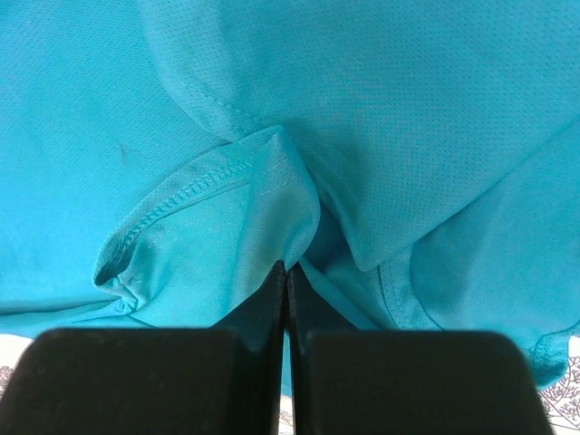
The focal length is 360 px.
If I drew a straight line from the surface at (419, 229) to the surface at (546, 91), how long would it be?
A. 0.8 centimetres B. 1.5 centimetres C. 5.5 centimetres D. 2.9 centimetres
C

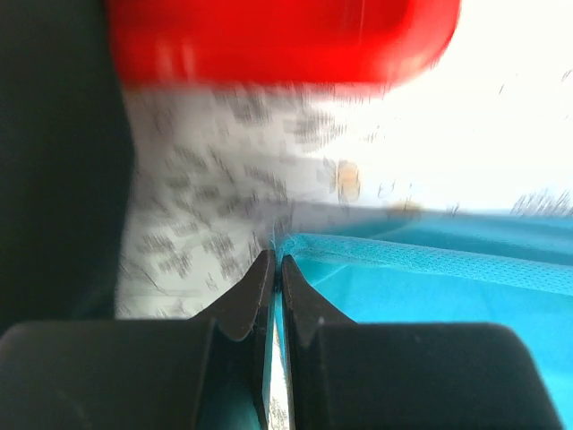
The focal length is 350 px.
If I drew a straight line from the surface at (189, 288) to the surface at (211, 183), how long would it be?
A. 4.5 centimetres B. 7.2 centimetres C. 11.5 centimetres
B

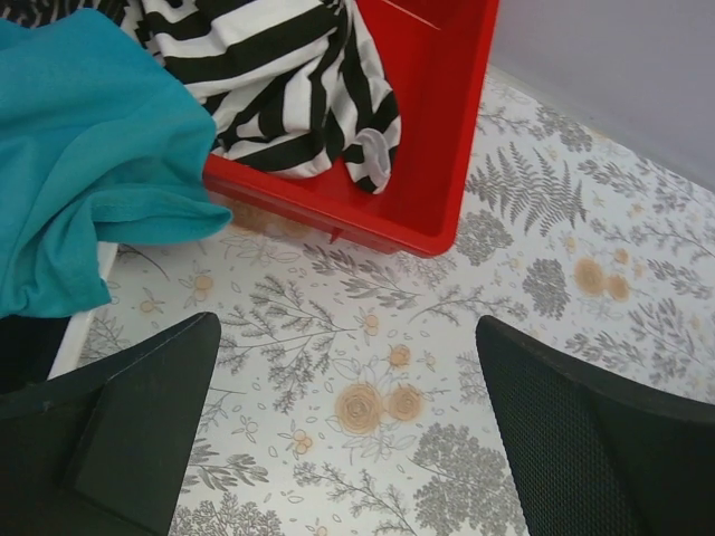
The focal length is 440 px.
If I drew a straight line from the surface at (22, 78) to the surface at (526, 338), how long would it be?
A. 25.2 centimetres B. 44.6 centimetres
A

